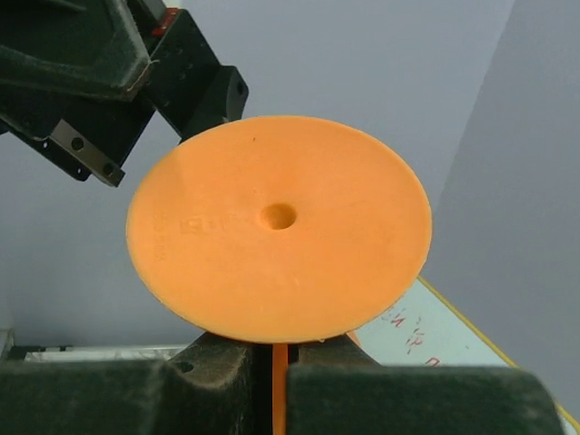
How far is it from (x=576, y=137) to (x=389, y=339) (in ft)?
1.308

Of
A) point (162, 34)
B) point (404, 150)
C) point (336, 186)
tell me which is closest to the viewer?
point (336, 186)

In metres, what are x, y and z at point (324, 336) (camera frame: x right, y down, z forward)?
(0.007, 0.024, 0.086)

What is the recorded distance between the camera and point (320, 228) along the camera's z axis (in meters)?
0.103

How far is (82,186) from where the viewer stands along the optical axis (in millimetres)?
635

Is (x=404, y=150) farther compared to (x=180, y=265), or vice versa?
(x=404, y=150)

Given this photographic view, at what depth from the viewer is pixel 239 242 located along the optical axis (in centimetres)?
10.2

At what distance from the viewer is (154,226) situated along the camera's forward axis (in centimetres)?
10.5

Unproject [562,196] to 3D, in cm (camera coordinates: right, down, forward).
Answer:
(39.3, -3.0, 60.7)

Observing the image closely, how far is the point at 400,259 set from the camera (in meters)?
0.097

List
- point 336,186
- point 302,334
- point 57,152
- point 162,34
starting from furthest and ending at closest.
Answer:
1. point 162,34
2. point 57,152
3. point 336,186
4. point 302,334

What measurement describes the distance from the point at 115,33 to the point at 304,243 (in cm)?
7.2

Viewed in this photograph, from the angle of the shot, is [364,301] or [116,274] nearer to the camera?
[364,301]

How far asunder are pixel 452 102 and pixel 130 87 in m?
0.749

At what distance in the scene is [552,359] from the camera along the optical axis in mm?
606

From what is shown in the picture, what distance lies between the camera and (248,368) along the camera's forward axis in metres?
0.071

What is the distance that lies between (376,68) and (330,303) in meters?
0.662

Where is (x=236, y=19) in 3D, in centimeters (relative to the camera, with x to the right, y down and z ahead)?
(-7.3, -27.0, 59.5)

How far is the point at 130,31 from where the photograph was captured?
0.366 ft

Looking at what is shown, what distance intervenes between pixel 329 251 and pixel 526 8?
2.521ft

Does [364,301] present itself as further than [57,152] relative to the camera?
No

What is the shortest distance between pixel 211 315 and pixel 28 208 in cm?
64.8

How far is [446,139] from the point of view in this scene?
79.2cm
